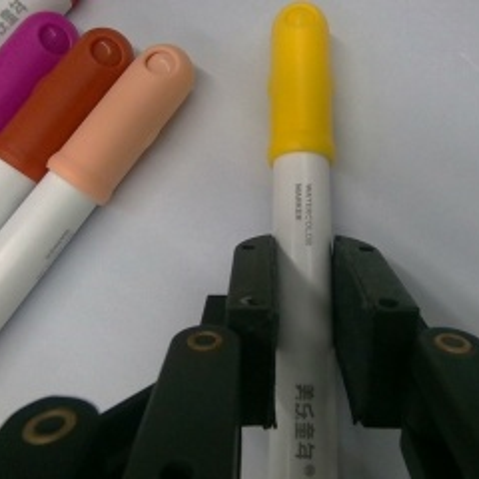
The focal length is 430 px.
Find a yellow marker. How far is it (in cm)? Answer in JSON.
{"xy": [304, 434], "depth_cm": 8.4}
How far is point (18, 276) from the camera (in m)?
0.104
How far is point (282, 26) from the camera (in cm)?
10.0
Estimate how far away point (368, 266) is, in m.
0.083
